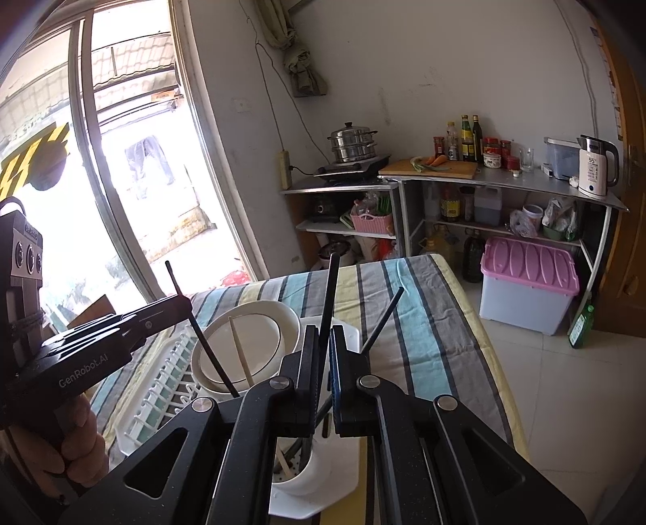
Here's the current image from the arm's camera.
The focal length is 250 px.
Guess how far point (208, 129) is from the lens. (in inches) 43.4
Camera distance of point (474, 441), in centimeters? 4.7
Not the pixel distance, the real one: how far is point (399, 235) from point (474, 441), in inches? 48.2
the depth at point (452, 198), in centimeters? 117.9
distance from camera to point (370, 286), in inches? 17.9
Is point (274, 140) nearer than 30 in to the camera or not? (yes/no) no
